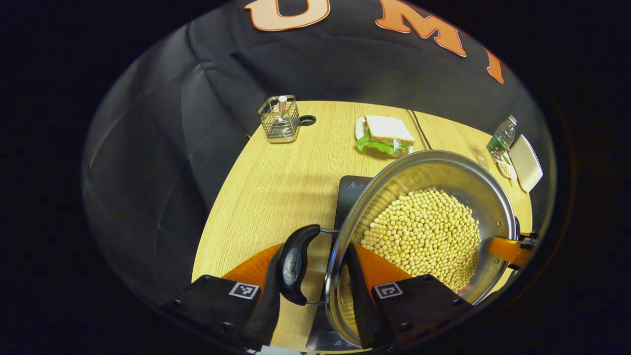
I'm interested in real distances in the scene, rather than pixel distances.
distance between point (417, 130) and point (340, 266): 0.48 m.
point (417, 130) depth estimate: 0.39 m.
point (416, 209) to point (233, 171) dist: 0.38 m.
camera depth of point (416, 209): 0.18 m.
